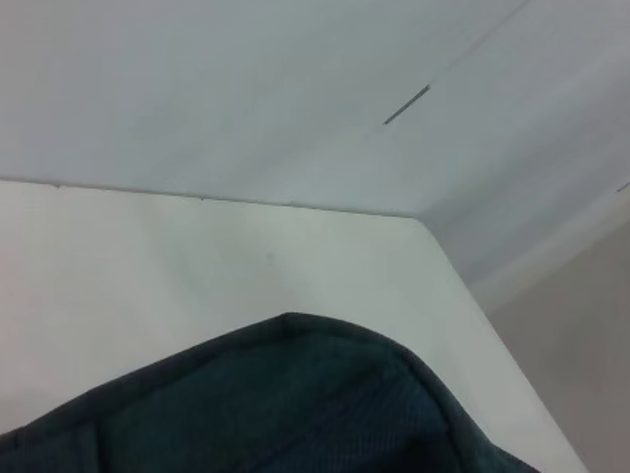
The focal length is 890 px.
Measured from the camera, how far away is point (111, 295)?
0.477 meters

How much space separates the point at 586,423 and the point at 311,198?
94.1cm

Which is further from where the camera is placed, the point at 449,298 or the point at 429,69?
the point at 449,298

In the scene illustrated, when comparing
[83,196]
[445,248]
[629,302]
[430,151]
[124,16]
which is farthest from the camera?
[629,302]

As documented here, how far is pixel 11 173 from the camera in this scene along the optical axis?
461 millimetres

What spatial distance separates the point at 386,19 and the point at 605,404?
1.101 m

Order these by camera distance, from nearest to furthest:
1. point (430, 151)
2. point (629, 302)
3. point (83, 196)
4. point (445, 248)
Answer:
point (83, 196) < point (430, 151) < point (445, 248) < point (629, 302)

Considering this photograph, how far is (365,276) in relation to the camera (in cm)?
72.4

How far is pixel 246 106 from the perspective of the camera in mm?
524

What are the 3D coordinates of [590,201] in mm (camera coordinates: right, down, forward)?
(362, -47, 1192)

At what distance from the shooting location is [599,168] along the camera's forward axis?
1.070 meters

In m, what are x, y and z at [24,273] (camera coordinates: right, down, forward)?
(-0.142, 0.018, 0.437)

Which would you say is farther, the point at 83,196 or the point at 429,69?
the point at 429,69

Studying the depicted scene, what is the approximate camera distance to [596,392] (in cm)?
145.9

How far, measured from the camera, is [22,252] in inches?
17.49

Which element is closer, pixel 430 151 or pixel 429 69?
pixel 429 69

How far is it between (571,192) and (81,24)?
82.9 cm

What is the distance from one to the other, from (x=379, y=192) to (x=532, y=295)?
0.808 meters

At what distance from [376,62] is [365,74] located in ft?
0.034

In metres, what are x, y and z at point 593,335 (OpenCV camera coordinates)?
(0.447, 0.158, 1.461)

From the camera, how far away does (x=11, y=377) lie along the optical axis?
1.296ft

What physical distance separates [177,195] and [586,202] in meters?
0.751

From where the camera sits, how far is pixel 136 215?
0.535 metres
